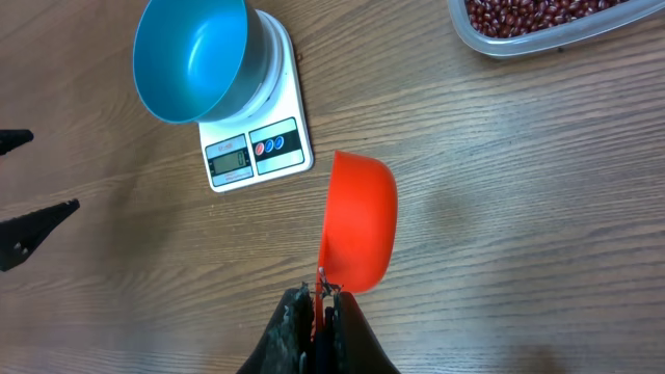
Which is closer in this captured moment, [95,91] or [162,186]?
[162,186]

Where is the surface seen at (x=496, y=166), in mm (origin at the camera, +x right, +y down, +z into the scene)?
(158, -18, 318)

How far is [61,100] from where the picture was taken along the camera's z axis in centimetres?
63.3

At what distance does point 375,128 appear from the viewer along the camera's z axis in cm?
37.0

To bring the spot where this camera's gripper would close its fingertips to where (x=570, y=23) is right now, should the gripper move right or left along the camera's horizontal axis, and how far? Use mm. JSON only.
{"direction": "right", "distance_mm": 175}

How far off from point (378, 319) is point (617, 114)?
0.288m

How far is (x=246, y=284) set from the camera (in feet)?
1.425

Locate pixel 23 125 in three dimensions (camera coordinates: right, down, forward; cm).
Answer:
(-63.1, -12.5, 68.9)

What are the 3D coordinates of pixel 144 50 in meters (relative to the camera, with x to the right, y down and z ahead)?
(-0.218, -0.160, 0.394)

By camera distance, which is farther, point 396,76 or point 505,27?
point 396,76

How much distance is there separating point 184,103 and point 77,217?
36.5cm

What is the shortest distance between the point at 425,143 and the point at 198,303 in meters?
0.369

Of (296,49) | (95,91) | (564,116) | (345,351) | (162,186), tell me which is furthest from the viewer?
(95,91)

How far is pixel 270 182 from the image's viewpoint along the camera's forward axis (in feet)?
1.393

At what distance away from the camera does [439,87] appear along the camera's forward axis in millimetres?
343

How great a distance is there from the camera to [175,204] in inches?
19.47

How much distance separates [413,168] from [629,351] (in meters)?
0.231

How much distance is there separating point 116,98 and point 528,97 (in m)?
0.601

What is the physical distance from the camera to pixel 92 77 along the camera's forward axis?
1.952 feet

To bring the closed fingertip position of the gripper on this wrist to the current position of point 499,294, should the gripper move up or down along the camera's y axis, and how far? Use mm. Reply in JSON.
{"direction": "down", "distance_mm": 66}

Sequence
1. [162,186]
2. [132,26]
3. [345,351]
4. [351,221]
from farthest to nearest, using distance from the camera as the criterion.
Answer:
[132,26] → [162,186] → [351,221] → [345,351]

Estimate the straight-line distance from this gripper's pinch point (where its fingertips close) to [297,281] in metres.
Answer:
0.320

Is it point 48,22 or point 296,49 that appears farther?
point 48,22

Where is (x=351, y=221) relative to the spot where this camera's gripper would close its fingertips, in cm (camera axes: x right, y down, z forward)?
(0.8, -2.1, 3.0)

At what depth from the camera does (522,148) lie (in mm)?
309

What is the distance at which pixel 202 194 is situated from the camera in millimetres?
473

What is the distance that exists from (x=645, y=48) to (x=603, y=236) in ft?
0.519
